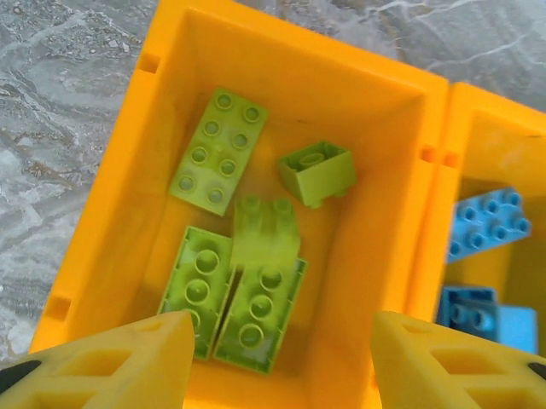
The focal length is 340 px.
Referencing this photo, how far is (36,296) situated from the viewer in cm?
17.5

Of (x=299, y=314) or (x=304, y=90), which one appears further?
(x=299, y=314)

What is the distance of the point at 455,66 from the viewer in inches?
9.08

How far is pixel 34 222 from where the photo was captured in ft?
0.587

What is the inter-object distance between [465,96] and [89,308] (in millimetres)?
167

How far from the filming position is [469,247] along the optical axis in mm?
193

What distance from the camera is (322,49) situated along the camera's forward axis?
0.131m

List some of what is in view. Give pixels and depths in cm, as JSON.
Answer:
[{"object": "blue bricks", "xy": [487, 226], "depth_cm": 19.5}]

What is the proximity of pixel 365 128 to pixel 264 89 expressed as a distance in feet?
0.182

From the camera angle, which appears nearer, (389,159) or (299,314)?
(389,159)

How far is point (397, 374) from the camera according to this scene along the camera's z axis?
0.242 ft

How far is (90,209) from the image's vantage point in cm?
11.1

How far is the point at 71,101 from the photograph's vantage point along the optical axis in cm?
18.8

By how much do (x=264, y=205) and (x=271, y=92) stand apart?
0.191 ft

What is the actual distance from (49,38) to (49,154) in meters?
0.068

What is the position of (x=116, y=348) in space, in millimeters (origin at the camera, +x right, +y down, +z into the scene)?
(-34, 30, 70)

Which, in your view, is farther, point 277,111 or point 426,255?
point 277,111

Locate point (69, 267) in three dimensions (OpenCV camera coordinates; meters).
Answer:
(-0.068, 0.021, 0.108)
